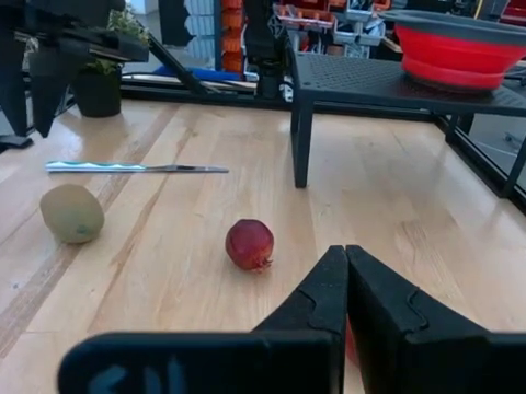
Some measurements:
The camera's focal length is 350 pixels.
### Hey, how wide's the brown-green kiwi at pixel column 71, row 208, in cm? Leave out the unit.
6.3

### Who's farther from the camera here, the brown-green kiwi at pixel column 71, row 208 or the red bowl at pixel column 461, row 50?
red bowl

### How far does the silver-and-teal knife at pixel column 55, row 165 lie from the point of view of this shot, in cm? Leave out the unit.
45.4

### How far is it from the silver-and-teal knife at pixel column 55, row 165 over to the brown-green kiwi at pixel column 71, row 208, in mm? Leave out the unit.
170

